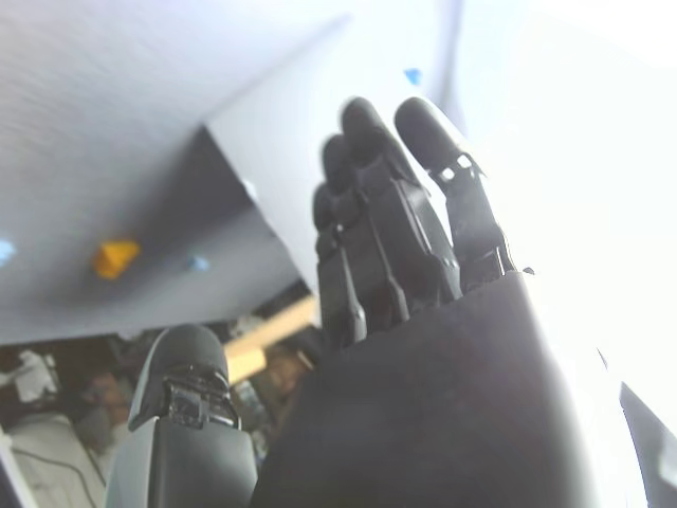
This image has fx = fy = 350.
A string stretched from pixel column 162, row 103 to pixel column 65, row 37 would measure 7.0 cm.
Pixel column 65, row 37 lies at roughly 17.0 cm from the camera.
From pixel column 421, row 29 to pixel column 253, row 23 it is 17.6 cm.
